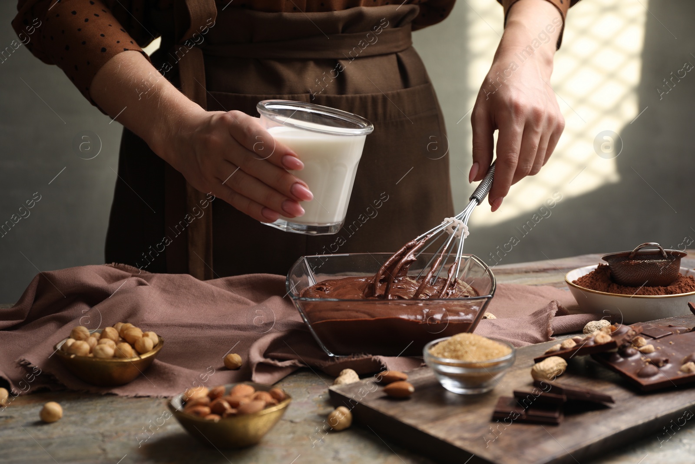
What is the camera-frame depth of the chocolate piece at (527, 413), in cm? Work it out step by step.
Edge pixels: (494, 407), (563, 413)
Actual size across the view ≈ 5.1 cm
Size in pixels = √((563 - 494)² + (413 - 407)²) = 69 px
Focal length ≈ 1470 px
Distance = focal length × actual size / size in pixels = 1470 × 5.1 / 69 = 108.7 cm
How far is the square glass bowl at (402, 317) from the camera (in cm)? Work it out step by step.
Edge pixels: (288, 294), (495, 290)
Actual size across the view ≈ 17.4 cm
Size in pixels = √((495 - 288)² + (294 - 290)²) = 207 px
Distance = focal length × actual size / size in pixels = 1470 × 17.4 / 207 = 123.6 cm
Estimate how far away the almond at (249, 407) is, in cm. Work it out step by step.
Edge pixels: (237, 411), (265, 403)
Actual size across the view ≈ 2.2 cm
Size in pixels = √((265 - 237)² + (411 - 403)²) = 29 px
Distance = focal length × actual size / size in pixels = 1470 × 2.2 / 29 = 111.5 cm
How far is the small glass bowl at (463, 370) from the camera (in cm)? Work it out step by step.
Edge pixels: (423, 355), (515, 360)
Actual size across the view ≈ 7.1 cm
Size in pixels = √((515 - 423)² + (360 - 355)²) = 92 px
Distance = focal length × actual size / size in pixels = 1470 × 7.1 / 92 = 113.4 cm
